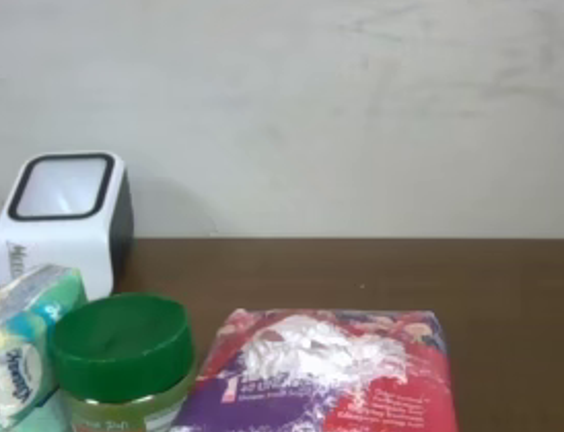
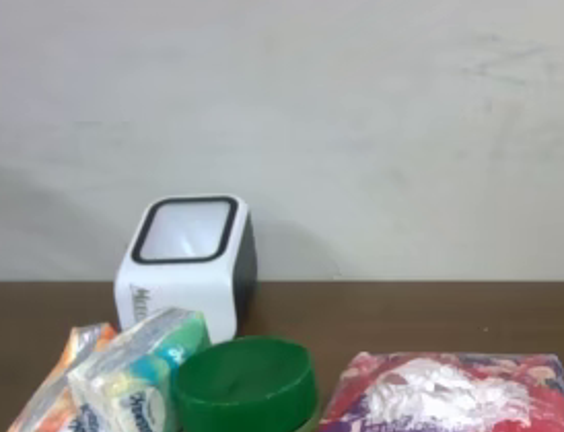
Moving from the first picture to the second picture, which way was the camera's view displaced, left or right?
left
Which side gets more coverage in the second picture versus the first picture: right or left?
left
